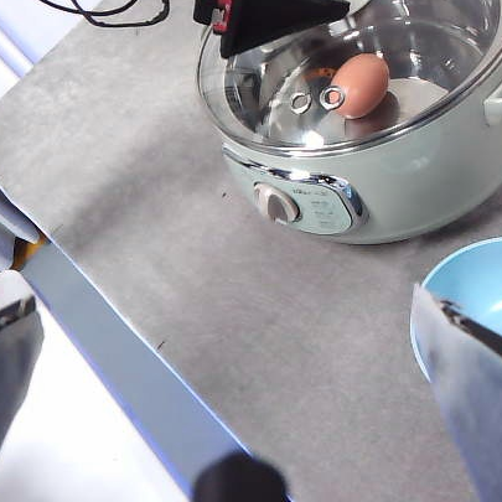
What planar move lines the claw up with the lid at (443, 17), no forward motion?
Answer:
Right by 17.0 centimeters, then up by 4.8 centimeters.
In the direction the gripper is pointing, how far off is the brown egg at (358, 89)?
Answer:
32.5 centimeters.
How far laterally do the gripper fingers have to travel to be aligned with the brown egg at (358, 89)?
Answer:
Right by 10.0 centimeters.
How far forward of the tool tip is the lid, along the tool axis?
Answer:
35.7 centimeters.
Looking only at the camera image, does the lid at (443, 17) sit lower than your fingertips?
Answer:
No.
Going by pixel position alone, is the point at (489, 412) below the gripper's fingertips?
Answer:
Yes.
